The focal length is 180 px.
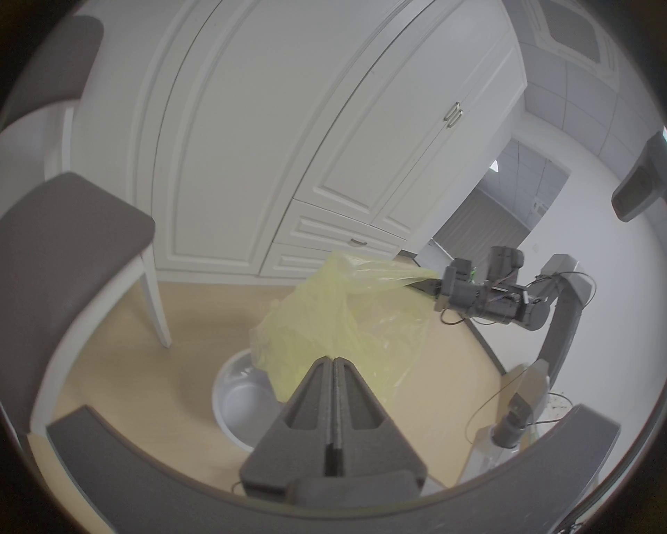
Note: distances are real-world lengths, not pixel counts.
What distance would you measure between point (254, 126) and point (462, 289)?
0.553 metres

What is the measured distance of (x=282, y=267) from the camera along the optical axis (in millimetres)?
767

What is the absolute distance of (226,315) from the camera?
609mm

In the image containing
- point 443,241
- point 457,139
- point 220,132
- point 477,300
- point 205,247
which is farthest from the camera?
point 443,241

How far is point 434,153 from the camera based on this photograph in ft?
2.056

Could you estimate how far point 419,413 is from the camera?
0.685 meters

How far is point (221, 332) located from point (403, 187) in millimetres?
920

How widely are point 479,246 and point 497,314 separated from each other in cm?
639.7

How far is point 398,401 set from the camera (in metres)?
0.697

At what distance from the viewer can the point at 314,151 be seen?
1.505ft

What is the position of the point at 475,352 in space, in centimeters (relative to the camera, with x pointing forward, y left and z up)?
(151.7, -153.2, -91.0)

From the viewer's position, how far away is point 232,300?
669mm

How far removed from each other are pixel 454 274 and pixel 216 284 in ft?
2.619

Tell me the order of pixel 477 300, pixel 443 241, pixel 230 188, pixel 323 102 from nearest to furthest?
pixel 477 300 → pixel 323 102 → pixel 230 188 → pixel 443 241

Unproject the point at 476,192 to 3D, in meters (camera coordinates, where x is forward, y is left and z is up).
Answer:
(4.726, -4.727, 2.491)

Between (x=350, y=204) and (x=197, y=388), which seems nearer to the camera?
(x=197, y=388)

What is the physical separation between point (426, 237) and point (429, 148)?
196.3 cm

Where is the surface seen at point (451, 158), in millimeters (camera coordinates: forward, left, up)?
(680, -560, 520)

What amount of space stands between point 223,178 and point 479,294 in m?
0.618

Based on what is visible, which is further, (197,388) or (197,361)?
(197,361)

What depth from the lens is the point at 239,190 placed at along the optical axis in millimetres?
447

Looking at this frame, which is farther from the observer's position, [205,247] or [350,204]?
[350,204]

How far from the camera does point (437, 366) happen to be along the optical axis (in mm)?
1033
